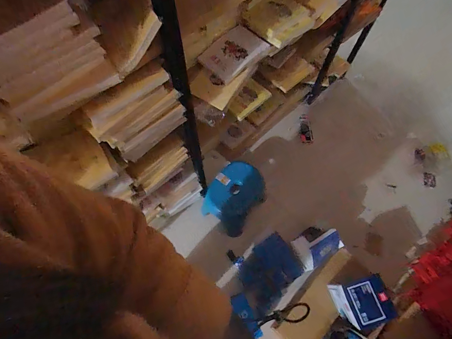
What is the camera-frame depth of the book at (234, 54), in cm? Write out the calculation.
Edge pixels: (209, 71), (257, 36)
Real span across the line of sight ≈ 18.2 cm
Span in the image = √((257 − 209)² + (71 − 36)²) = 59 px
Focal length ≈ 260 px
Distance from the camera = focal length × real span ÷ span in the image = 260 × 18.2 ÷ 59 = 80.2 cm
